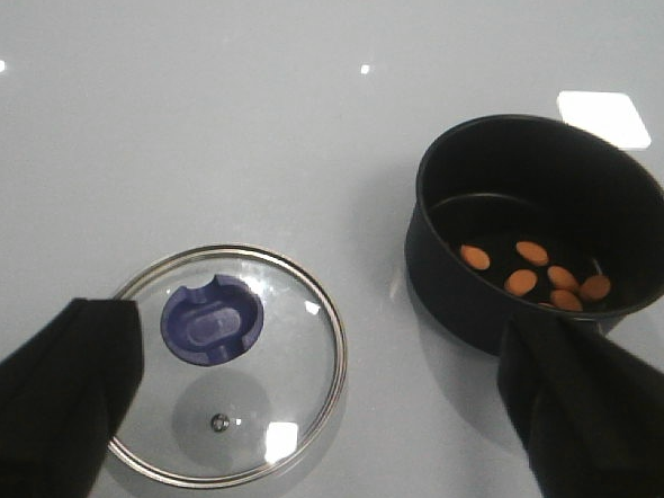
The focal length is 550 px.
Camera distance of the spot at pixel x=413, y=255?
It's about 398 millimetres away.
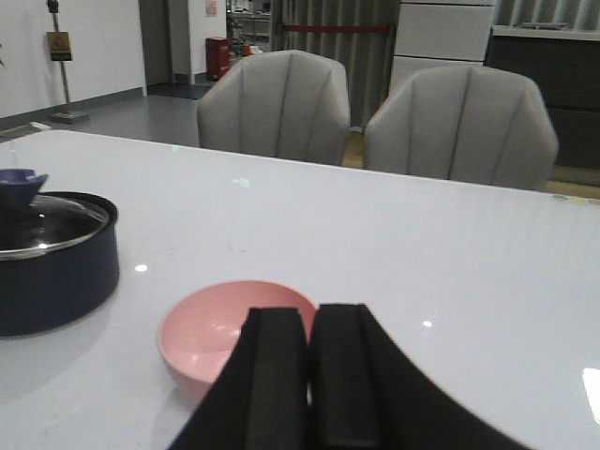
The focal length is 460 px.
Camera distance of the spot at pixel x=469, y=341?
It's about 467 millimetres away.
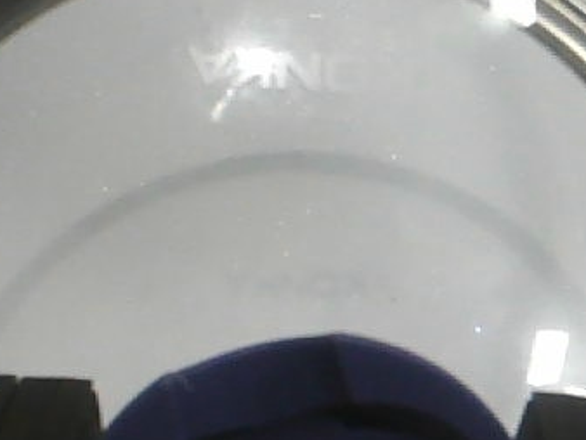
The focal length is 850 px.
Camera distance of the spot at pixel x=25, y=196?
It's about 212 millimetres away.
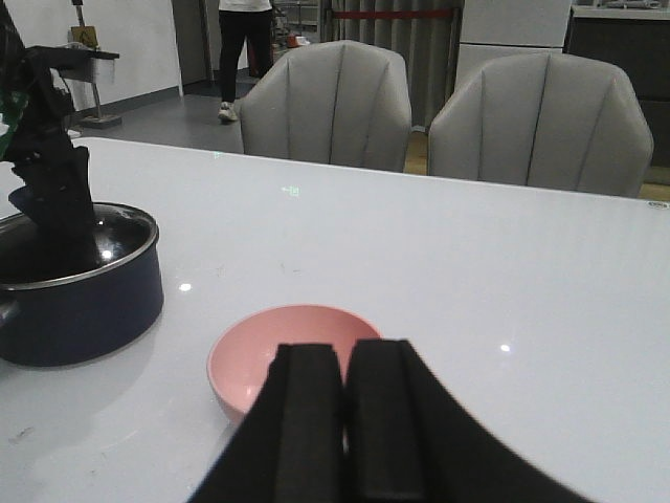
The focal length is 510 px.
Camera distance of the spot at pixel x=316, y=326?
It's about 452 millimetres away.
